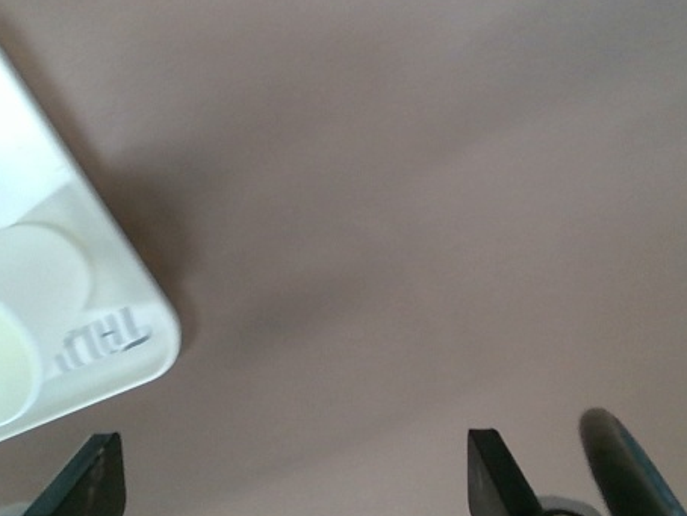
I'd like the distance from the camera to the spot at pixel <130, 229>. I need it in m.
Its depth is about 0.309m.
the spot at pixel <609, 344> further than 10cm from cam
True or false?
true
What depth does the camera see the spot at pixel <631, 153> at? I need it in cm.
28.8cm.
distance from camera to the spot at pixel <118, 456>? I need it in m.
I'd say 0.151m.
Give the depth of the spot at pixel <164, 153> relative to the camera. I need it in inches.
11.5in, roughly.
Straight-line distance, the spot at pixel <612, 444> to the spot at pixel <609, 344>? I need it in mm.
That's roughly 237mm.
